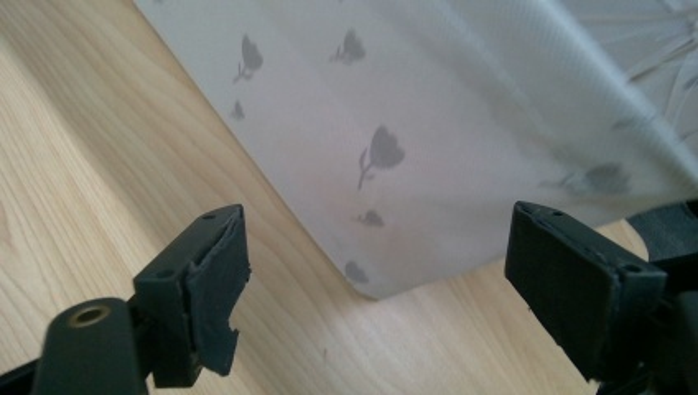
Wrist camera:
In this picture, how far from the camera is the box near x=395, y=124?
0.146 m

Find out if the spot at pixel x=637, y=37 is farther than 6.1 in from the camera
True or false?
True

